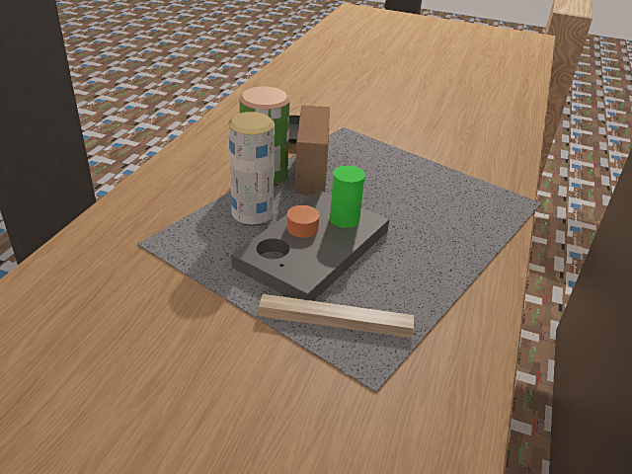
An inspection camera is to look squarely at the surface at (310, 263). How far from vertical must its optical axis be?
about 0 degrees
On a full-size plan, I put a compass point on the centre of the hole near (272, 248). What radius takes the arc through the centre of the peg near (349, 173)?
about 4.2in
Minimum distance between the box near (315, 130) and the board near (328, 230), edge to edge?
about 0.7in
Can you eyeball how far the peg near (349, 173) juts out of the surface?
about 2.6in
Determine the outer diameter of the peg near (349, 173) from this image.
about 1.5in
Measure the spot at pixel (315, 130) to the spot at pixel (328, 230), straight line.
about 6.2in
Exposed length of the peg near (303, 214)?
about 0.8in
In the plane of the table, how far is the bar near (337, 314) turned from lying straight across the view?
about 8 degrees
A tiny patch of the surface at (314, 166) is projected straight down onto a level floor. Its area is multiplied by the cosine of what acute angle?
about 90 degrees
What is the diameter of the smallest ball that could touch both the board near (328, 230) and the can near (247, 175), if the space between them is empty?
about 0.9in
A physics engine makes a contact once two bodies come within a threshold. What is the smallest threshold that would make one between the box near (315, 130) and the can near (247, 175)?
about 2.0in
